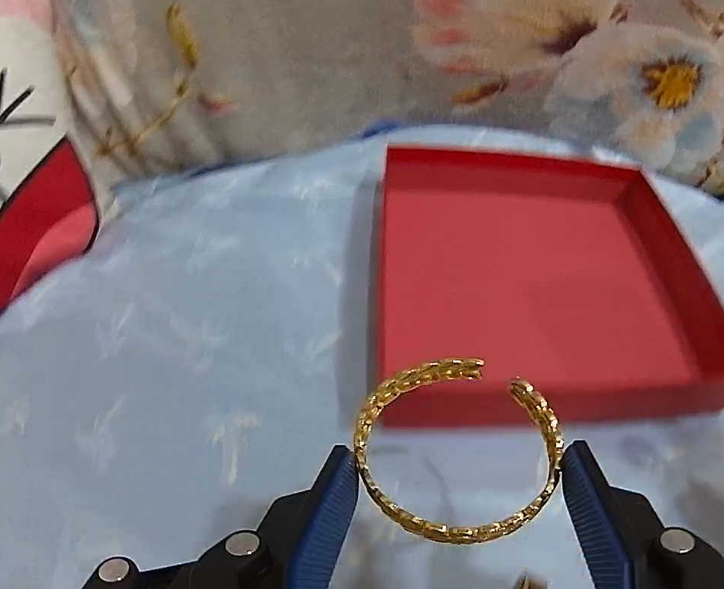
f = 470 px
<question>Report the depth value at the spot at (229, 186).
[A] 80.1cm [B] 23.4cm [C] 43.3cm [D] 148.2cm</question>
<answer>C</answer>
<question>How far is it from the spot at (366, 220) over to the spot at (262, 256)?
[A] 5.9cm [B] 9.5cm</question>
<answer>B</answer>
<question>Is the spot at (459, 238) farther from the camera than the spot at (410, 126)?
[A] Yes [B] No</question>
<answer>B</answer>
